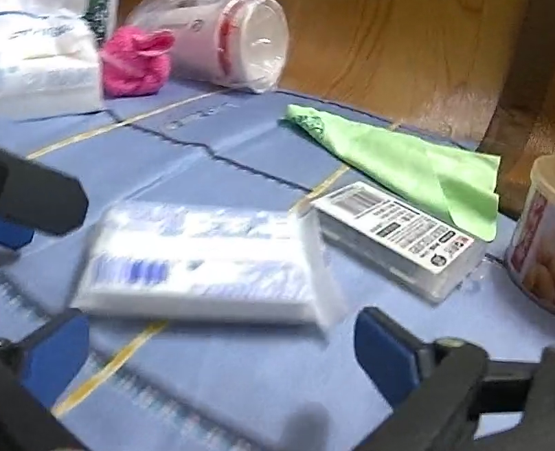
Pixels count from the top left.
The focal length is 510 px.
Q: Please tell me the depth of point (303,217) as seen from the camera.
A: around 24.4 cm
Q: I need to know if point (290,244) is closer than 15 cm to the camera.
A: no
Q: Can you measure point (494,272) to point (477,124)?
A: around 23.2 cm
